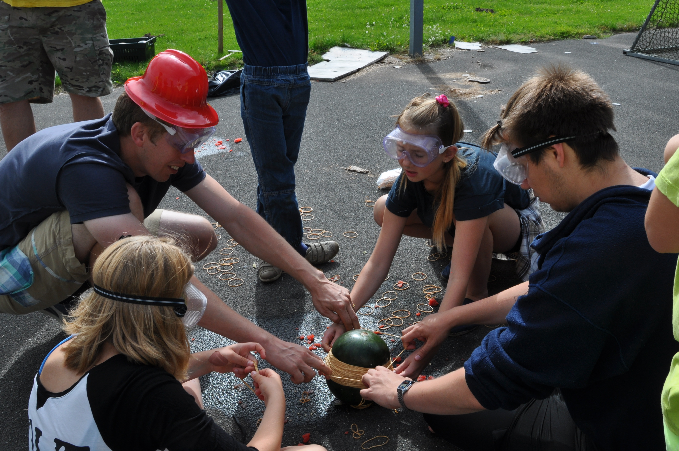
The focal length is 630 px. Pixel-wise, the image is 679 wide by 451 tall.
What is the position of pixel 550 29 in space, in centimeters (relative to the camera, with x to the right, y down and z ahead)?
(402, -374, 1164)

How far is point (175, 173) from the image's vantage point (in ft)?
10.4

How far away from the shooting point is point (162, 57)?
297cm

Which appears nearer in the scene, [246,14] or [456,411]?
[456,411]

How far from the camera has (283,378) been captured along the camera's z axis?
11.0 feet

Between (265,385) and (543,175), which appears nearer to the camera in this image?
(543,175)

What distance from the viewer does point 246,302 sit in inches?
158

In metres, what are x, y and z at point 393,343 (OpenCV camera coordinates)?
(0.31, 0.67, 3.56)

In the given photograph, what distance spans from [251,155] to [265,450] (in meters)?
4.41

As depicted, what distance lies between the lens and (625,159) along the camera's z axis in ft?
18.9

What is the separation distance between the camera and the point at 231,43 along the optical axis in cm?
1091

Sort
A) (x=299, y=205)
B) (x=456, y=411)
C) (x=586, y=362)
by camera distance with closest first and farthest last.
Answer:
(x=586, y=362)
(x=456, y=411)
(x=299, y=205)

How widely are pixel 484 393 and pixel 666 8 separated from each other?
11289 millimetres

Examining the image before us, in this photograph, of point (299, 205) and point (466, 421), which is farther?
point (299, 205)

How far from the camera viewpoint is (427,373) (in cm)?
327

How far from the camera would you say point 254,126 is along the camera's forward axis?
4068 mm

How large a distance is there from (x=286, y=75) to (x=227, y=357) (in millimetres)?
2073

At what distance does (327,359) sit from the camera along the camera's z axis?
9.94 feet

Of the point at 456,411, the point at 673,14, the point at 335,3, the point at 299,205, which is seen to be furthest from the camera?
the point at 335,3

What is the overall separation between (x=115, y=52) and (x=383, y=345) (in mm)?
8046

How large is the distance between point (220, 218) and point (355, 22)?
32.2ft

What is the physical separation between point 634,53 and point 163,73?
928 cm

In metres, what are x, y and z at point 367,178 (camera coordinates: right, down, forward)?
(0.26, -0.43, 5.76)
